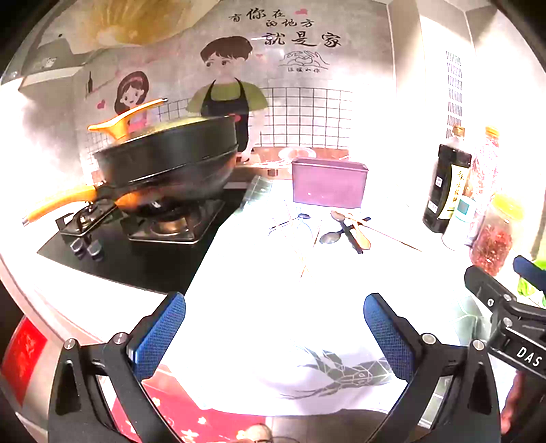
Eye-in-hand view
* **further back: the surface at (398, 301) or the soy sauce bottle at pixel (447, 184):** the soy sauce bottle at pixel (447, 184)
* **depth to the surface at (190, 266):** 34 cm
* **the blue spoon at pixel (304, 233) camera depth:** 39 cm
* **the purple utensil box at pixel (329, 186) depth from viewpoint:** 49 cm
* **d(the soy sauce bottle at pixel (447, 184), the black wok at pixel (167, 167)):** 55 cm
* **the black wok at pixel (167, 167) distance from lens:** 28 cm
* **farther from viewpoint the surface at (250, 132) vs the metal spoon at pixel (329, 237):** the surface at (250, 132)
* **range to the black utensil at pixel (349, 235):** 40 cm
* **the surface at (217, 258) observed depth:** 34 cm
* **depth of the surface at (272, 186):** 63 cm
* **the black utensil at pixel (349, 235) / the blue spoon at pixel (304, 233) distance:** 9 cm
